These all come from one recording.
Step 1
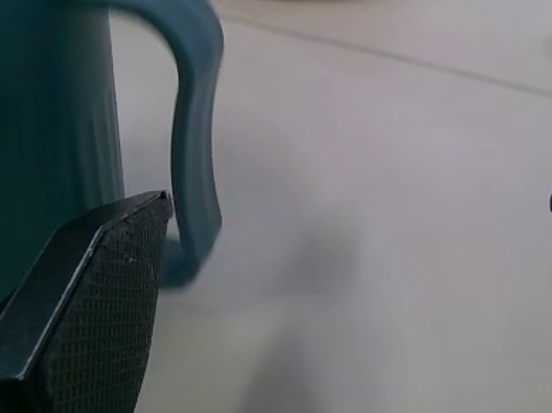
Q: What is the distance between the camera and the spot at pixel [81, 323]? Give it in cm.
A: 6.7 centimeters
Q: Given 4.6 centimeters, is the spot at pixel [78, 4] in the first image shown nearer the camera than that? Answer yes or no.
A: No
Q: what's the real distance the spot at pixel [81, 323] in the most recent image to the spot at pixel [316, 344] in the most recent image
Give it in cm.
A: 8.6 centimeters
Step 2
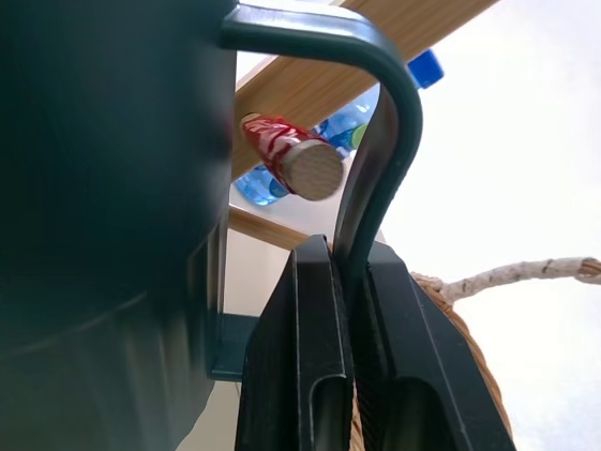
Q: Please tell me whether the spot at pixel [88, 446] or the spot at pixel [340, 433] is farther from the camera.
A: The spot at pixel [88, 446]
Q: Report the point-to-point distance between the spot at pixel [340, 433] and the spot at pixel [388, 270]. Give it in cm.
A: 2.7 centimeters
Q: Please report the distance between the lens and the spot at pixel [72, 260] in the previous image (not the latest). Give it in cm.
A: 7.1 centimeters
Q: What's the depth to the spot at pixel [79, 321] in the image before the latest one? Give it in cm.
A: 6.7 centimeters
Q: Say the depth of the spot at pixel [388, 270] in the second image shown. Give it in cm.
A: 7.4 centimeters
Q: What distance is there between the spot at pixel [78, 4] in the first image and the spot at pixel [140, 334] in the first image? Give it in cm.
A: 5.8 centimeters
